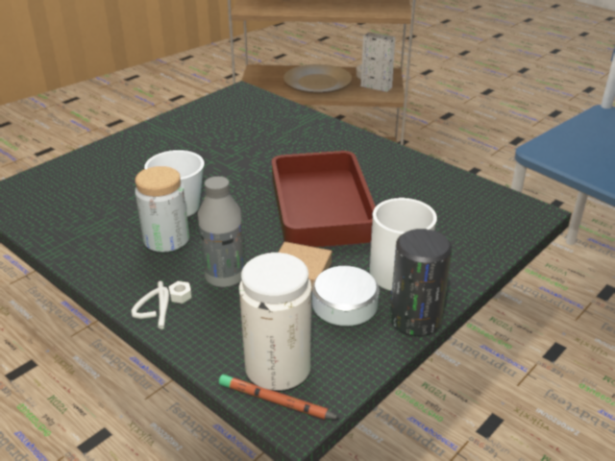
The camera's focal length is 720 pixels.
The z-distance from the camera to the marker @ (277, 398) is 79.1 centimetres.
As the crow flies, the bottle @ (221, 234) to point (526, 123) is 223.0 centimetres.
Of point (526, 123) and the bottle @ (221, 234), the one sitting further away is point (526, 123).
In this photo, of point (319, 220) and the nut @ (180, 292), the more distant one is point (319, 220).
